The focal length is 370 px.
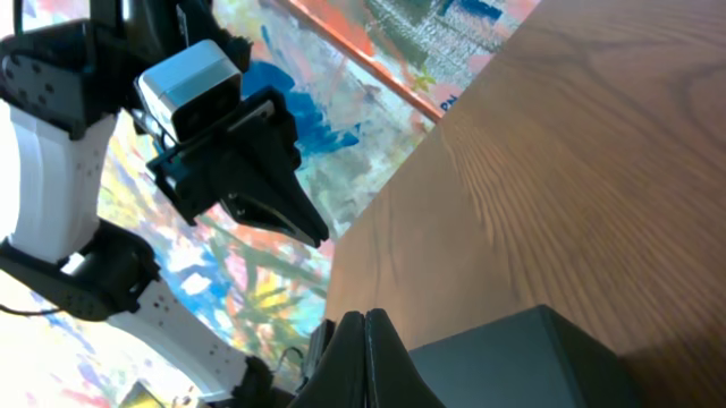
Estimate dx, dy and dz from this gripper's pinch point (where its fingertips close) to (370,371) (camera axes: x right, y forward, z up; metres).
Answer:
(0.002, -0.029, 0.004)

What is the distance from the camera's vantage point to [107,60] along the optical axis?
0.855 feet

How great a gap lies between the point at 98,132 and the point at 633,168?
0.480 metres

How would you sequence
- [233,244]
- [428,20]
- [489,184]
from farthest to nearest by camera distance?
[233,244], [428,20], [489,184]

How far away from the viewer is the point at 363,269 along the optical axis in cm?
80.2

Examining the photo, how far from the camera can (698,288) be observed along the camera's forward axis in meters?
0.246

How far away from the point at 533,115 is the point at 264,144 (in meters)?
0.464

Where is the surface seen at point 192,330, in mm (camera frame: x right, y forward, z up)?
(-224, 490, -172)

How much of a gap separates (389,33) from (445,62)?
184mm

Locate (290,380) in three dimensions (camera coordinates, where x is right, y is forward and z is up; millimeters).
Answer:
(-117, 626, -305)

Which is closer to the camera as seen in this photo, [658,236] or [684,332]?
[684,332]

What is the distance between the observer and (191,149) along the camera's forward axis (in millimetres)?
224

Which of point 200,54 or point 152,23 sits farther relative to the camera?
point 152,23

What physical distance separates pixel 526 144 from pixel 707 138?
22.8 centimetres

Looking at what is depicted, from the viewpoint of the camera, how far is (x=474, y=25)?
1.023 m

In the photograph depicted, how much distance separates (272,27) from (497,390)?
3.633ft

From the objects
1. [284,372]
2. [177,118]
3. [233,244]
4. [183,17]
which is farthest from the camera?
[233,244]

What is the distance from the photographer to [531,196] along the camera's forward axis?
0.447 m

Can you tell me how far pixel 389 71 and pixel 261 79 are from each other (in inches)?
15.85

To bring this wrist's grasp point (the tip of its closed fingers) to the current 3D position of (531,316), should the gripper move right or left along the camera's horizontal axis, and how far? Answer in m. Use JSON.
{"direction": "right", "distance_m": 0.115}

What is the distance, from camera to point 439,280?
0.522 m

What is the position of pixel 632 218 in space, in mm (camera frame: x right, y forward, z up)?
(236, 315, -14)

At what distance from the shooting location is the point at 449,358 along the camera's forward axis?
28.9 centimetres

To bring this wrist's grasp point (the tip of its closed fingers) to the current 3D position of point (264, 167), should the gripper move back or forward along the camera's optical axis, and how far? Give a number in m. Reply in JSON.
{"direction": "forward", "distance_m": 0.130}

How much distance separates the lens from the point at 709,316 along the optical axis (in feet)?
0.763

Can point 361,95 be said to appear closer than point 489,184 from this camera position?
No

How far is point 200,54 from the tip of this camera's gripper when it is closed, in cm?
15.2
